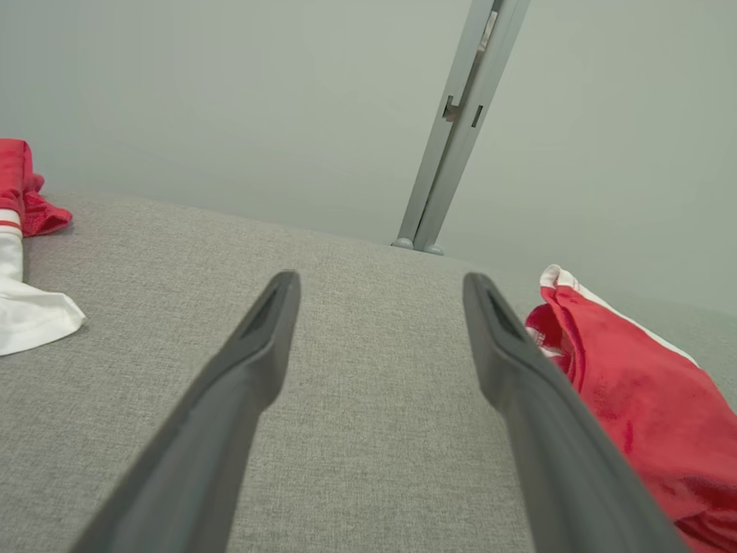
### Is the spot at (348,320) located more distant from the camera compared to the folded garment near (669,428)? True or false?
True.

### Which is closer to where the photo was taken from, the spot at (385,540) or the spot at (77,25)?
The spot at (385,540).

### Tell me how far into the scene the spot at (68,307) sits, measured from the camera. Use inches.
Approx. 9.2 inches.

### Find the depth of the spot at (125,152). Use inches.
Approx. 24.6 inches.

